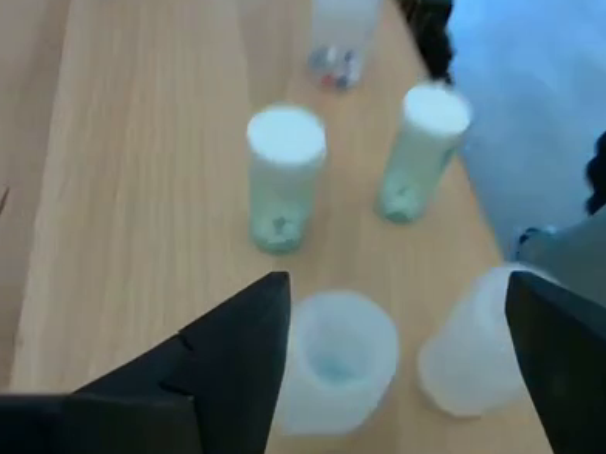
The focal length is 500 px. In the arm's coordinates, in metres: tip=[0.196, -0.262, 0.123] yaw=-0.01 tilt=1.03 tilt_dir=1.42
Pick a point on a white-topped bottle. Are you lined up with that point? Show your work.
White-topped bottle: at (436, 107)
Where the gripper would land if lowered vertically: (323, 416)
Gap right in the image ~ 0.028 m
Gap up in the image ~ 0.097 m
Image right, in the arm's axes = (cos(yaw), sin(yaw)) = (cos(-0.01), sin(-0.01)) = (1.000, -0.010)
Image up, in the arm's axes = (-sin(yaw), cos(yaw)) = (0.010, 1.000)
Move = gap right * image right + gap up * image up = 0.028 * (1.000, -0.010) + 0.097 * (0.010, 1.000) = (0.029, 0.097) m
New position = tip + move = (0.196, -0.262) + (0.029, 0.097) = (0.225, -0.165) m
Length of the move = sqrt(0.029**2 + 0.097**2) = 0.101 m
Lined up (within 0.02 m)? 0.101 >= 0.02, so no
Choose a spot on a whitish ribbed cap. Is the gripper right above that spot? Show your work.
Whitish ribbed cap: at (286, 132)
Where the gripper would land if lowered vertically: (323, 416)
Gap right in the image ~ -0.027 m
Gap up in the image ~ 0.074 m
Image right, in the arm's axes = (cos(yaw), sin(yaw)) = (cos(-0.01), sin(-0.01)) = (1.000, -0.010)
Image up, in the arm's axes = (-sin(yaw), cos(yaw)) = (0.010, 1.000)
Move = gap right * image right + gap up * image up = -0.027 * (1.000, -0.010) + 0.074 * (0.010, 1.000) = (-0.026, 0.074) m
New position = tip + move = (0.196, -0.262) + (-0.026, 0.074) = (0.170, -0.188) m
Length of the move = sqrt((-0.026)**2 + 0.074**2) = 0.078 m
Lined up (within 0.02 m)? 0.078 >= 0.02, so no
